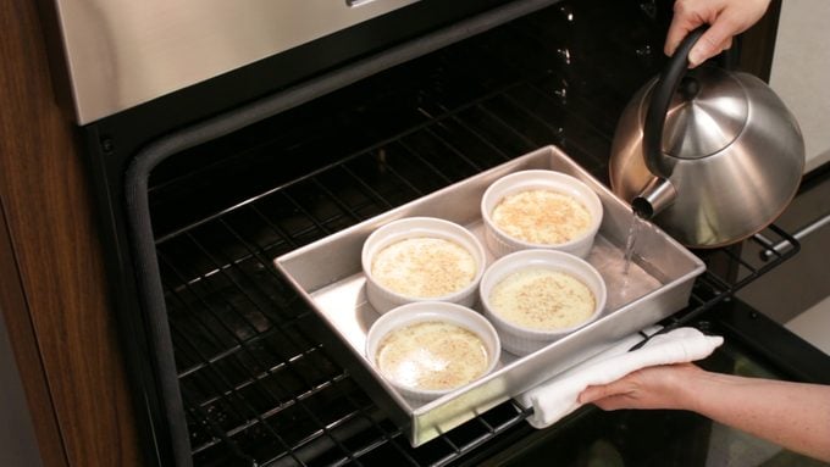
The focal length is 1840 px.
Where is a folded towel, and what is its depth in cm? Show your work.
Location: (614, 370)
Endpoints: (526, 406), (721, 338)
Size in the image = √((721 − 526)² + (406 − 338)²) = 207 px
Actual size ≈ 16.2 cm
Depth = focal length × actual size ÷ size in the image = 1840 × 16.2 ÷ 207 = 144.0 cm
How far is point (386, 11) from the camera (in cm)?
129.2
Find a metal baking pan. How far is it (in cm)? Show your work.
Location: (516, 373)
Endpoints: (322, 318), (703, 267)
Size in the image = √((703 − 322)² + (318 − 267)²) = 384 px
Actual size ≈ 31.8 cm
Depth = focal length × actual size ÷ size in the image = 1840 × 31.8 ÷ 384 = 152.4 cm
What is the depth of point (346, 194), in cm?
166.0
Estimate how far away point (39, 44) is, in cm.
116.6
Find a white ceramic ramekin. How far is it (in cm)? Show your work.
Location: (426, 316)
Endpoints: (366, 343), (496, 332)
Size in the image = √((496 − 366)² + (343 − 332)²) = 130 px
Actual size ≈ 10.5 cm
Depth = focal length × actual size ÷ size in the image = 1840 × 10.5 ÷ 130 = 148.6 cm
